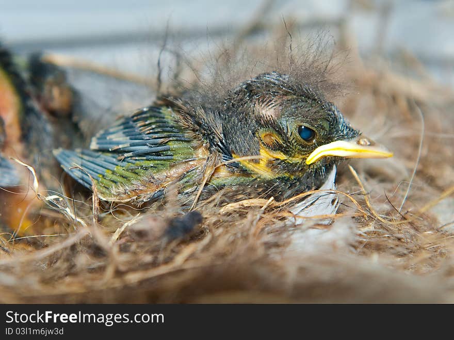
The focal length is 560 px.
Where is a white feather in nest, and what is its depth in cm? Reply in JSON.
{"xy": [319, 234], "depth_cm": 10.0}
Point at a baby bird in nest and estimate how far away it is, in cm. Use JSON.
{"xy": [221, 146], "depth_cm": 11.1}
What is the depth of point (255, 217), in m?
0.102
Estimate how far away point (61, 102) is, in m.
0.144
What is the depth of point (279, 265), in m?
0.089
